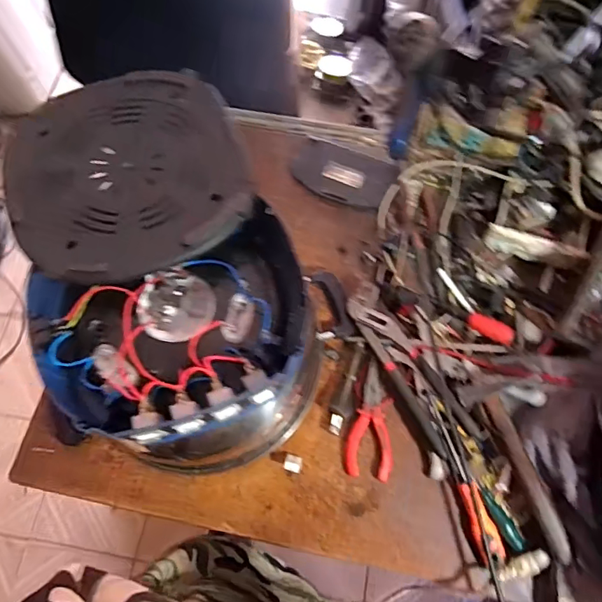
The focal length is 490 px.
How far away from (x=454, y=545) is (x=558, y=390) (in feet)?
0.737

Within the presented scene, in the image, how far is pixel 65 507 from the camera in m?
1.377

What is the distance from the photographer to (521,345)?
2.095 ft

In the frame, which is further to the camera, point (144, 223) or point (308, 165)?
point (308, 165)

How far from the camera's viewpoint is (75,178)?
1.707ft

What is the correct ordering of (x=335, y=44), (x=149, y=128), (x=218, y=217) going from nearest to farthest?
(x=218, y=217)
(x=149, y=128)
(x=335, y=44)

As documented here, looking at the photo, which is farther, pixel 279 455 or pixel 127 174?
pixel 279 455

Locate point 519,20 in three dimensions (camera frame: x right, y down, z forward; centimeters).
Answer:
(24.5, -31.4, 55.4)

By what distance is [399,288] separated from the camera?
0.704 m

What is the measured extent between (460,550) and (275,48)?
98.3cm

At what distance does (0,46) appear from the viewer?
5.746ft

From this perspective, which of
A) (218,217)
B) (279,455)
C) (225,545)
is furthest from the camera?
(225,545)

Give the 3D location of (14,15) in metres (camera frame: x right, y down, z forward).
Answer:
(-1.003, -1.001, 1.735)

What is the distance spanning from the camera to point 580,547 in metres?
0.551

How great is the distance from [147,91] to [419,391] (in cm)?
49.6

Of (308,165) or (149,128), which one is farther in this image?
(308,165)

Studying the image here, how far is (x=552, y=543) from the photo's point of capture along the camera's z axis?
1.839 feet

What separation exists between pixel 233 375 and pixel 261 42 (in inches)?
31.46

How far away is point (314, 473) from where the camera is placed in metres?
0.624

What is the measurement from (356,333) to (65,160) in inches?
15.90

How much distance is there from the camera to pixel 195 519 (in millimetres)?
612

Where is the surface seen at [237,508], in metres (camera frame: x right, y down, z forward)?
(-0.078, 0.255, 0.609)

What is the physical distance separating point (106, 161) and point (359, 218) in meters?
0.372
